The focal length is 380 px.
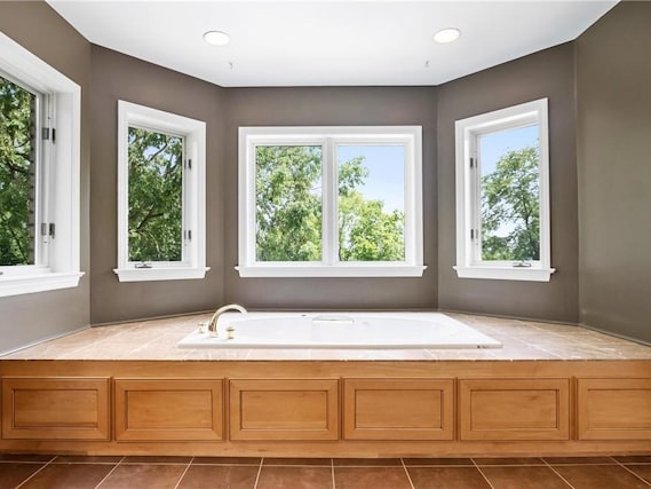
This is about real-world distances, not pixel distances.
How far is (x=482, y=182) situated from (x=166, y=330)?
249 cm

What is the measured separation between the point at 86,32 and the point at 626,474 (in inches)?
145

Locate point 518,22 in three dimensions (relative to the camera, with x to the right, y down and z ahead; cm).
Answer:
(114, -131, 227)

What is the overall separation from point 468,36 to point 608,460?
94.7 inches

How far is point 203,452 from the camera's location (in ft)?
5.77

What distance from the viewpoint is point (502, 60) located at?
8.87 feet

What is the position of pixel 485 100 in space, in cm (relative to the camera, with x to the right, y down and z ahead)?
(118, -107, 283)

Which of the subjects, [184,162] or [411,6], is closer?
[411,6]

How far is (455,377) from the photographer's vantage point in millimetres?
1779

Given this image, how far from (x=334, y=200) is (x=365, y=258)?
1.73 feet

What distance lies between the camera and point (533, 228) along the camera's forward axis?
2687mm

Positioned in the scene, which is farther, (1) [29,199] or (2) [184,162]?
(2) [184,162]

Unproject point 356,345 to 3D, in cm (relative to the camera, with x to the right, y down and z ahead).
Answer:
(15, 51, 190)

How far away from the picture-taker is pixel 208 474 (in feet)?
5.37

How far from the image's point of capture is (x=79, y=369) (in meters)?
1.73

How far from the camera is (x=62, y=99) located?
224cm

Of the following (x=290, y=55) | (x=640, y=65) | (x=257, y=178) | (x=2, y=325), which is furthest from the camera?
(x=257, y=178)

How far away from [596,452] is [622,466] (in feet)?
0.32

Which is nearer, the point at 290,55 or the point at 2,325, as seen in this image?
the point at 2,325

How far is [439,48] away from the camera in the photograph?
2.51 m

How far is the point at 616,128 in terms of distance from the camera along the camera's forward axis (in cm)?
222

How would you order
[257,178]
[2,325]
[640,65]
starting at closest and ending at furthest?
[2,325] → [640,65] → [257,178]

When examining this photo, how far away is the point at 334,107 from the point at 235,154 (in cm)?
88
